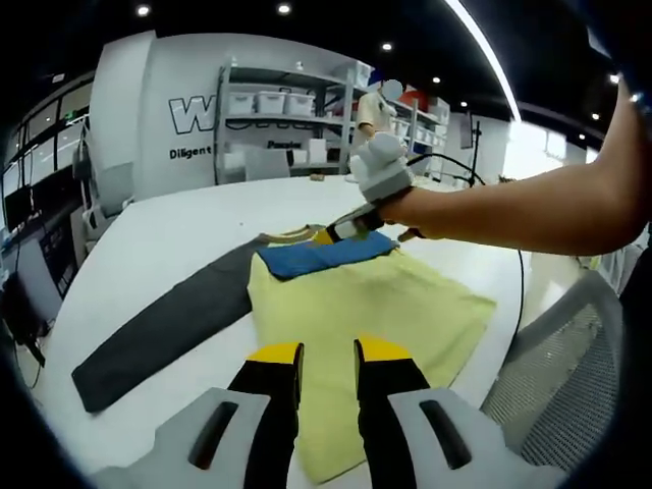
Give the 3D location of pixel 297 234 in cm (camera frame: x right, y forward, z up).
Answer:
(-7.4, 48.2, 2.2)

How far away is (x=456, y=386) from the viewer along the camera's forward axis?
16.9 centimetres

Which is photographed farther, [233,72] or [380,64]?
[380,64]

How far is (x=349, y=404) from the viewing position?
161mm

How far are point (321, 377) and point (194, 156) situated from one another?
2675 mm

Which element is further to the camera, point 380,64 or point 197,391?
point 380,64

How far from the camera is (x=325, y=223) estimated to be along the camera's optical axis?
56.8cm

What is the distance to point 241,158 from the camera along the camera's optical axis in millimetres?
1805

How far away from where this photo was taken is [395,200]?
255mm

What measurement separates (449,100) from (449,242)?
222.64 inches

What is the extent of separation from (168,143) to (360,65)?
268.0cm

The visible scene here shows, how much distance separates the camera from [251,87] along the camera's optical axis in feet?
6.590

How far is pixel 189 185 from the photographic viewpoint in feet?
6.885

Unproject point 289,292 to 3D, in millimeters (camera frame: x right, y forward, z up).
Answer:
(-59, 301, -69)

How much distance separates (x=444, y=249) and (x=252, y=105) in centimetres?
218.0

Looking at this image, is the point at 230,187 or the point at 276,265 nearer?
the point at 276,265

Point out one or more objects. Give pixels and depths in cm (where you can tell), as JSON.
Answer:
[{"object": "black cable", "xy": [522, 295]}, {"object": "grey mesh chair", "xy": [571, 357]}, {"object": "person", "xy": [375, 107], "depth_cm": 151.7}, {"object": "blue sleeve", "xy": [324, 255], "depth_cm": 40.4}, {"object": "yellow T-shirt", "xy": [377, 306], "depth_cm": 29.3}, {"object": "dark grey template", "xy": [163, 326], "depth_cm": 20.7}]

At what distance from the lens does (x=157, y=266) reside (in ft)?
1.051
